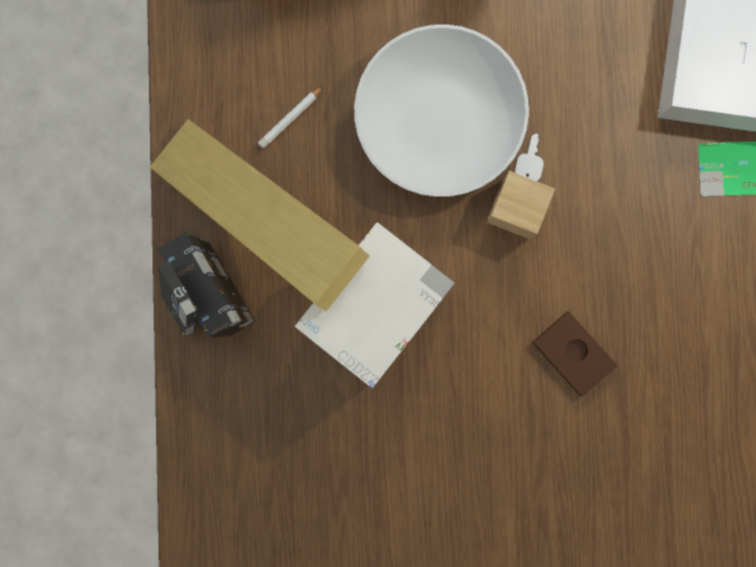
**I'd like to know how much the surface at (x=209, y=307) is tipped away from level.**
about 0°

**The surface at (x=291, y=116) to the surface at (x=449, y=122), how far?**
about 163mm

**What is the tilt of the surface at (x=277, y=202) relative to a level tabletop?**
about 26°

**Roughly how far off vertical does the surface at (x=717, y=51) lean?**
about 90°

